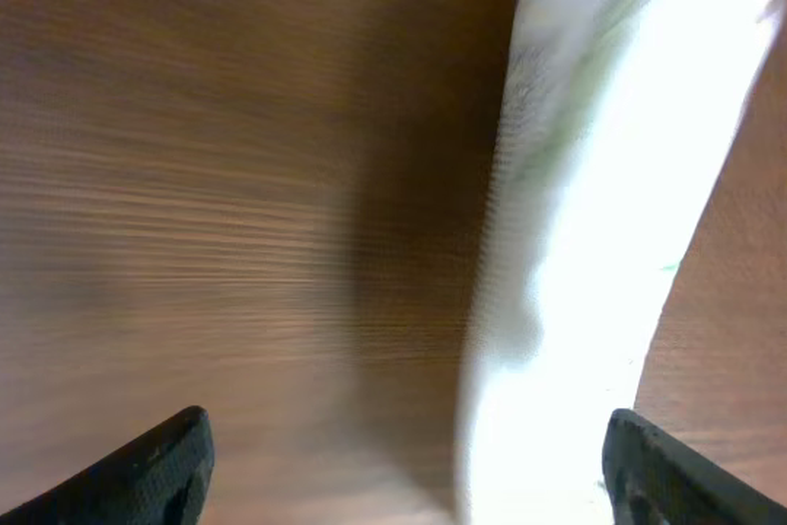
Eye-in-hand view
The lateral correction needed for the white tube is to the right.
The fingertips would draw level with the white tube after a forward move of 70 millimetres.
